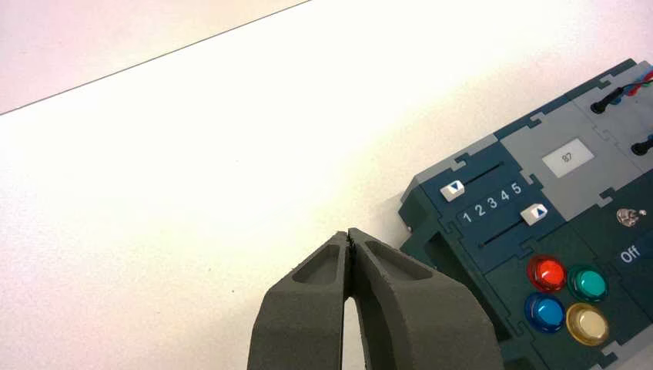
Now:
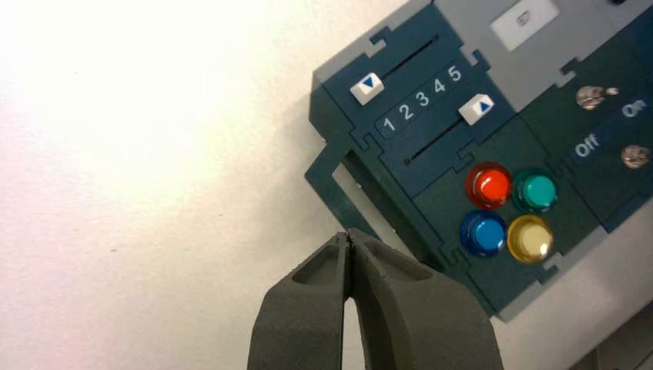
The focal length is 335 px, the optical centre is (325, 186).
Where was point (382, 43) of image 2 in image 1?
[463, 163]
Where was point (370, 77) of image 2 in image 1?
[456, 183]
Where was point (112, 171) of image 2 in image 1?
[245, 230]
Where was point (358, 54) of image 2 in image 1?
[446, 168]
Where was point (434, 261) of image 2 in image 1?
[502, 331]
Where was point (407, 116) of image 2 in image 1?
[481, 213]
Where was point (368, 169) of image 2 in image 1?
[450, 247]
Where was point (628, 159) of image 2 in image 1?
out of view
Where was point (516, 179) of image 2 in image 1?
[570, 271]
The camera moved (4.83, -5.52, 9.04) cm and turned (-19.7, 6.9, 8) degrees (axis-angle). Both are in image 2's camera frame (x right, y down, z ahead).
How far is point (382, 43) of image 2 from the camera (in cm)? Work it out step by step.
Match in image 1: (463, 163)
Lens distortion: small
Corrected for the turn = (463, 163) rotated by (19.7, -6.9, -8) degrees = (415, 25)
Disparity in x = 415 - 382 = 33 px
Pixels from centre = 415 - 325 = 90 px
Depth = (focal length · move right - pixels from centre · move ahead) / disparity = (335 · 4.83 - 90 · 9.04) / 33 = (1618.05 - 813.6) / 33 = 804.45 / 33 = 24.4 cm
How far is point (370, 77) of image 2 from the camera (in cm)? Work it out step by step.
Match in image 1: (456, 183)
Lens distortion: small
Corrected for the turn = (456, 183) rotated by (19.7, -6.9, -8) degrees = (409, 49)
Disparity in x = 409 - 370 = 39 px
Pixels from centre = 409 - 325 = 84 px
Depth = (focal length · move right - pixels from centre · move ahead) / disparity = (335 · 4.83 - 84 · 9.04) / 39 = (1618.05 - 759.36) / 39 = 858.69 / 39 = 22.0 cm
